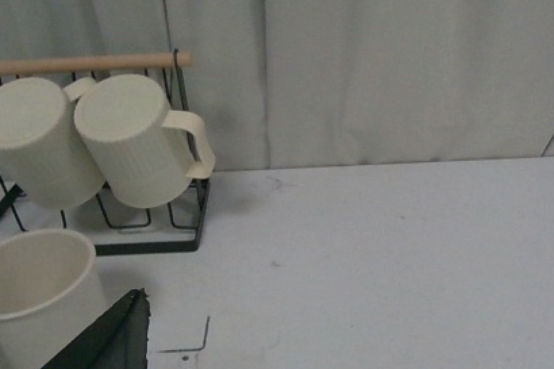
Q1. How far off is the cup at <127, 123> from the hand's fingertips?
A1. Straight-line range from the fingertips to the cup at <127, 123>: 36.2cm.

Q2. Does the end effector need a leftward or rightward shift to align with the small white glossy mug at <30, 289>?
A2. To center on the small white glossy mug at <30, 289>, the arm must translate left.

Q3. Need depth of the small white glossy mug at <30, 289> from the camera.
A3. Relative to the camera, the small white glossy mug at <30, 289> sits at a depth of 42.0cm.

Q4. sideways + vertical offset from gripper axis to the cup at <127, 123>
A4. The in-plane displacement from the gripper axis to the cup at <127, 123> amounts to 14.8cm to the left and 11.1cm down.

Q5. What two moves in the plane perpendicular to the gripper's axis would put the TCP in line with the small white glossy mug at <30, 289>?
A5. In the gripper's own frame, pointing the fingers straight at the small white glossy mug at <30, 289> calls for a shift of 22.3cm to the left and 22.2cm down.

